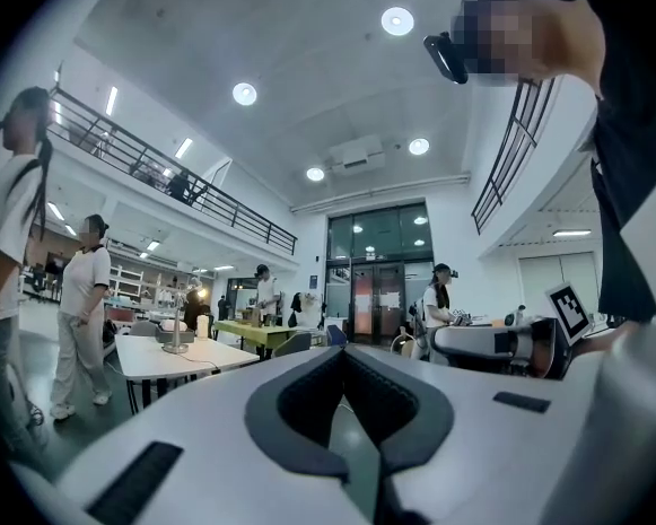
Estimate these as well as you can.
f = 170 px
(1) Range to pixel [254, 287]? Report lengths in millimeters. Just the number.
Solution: 6704
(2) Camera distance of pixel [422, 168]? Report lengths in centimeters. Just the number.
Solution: 464.6
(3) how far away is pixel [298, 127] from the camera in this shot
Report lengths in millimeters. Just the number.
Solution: 4029
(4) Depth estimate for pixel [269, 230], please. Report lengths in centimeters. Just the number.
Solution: 530.9
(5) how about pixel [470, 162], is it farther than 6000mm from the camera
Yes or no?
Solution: No.
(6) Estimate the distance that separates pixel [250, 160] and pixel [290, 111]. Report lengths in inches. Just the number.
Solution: 73.4
